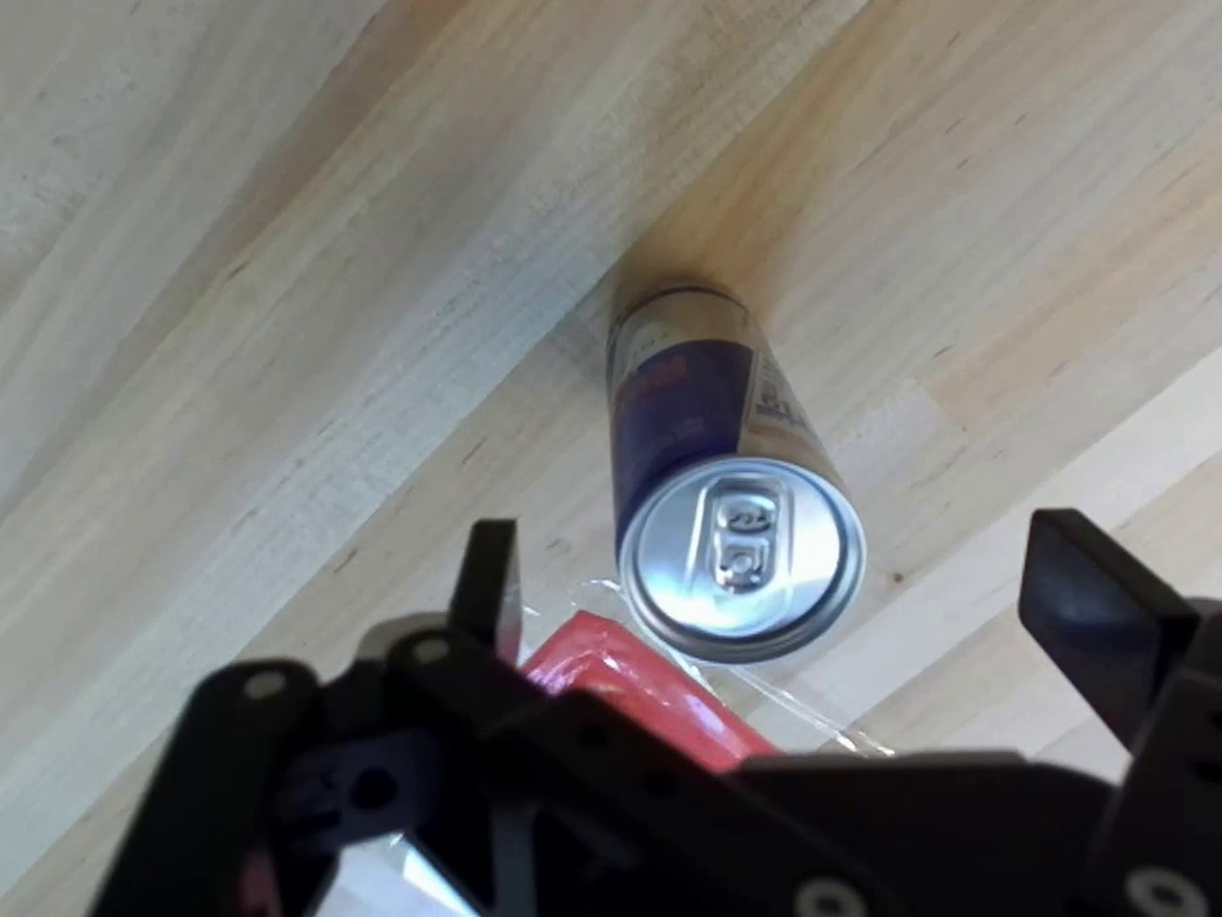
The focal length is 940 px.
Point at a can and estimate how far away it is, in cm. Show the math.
Pixel: (736, 525)
Edges: (616, 526), (810, 427)
Apparent span = √((810 - 616)² + (526 - 427)²) = 218 px
Actual span ≈ 4.8 cm
Distance = focal length · actual span / apparent span = 940 · 4.8 / 218 = 20.7 cm
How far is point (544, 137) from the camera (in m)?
0.290
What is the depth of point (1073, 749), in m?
0.393
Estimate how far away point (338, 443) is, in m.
0.333
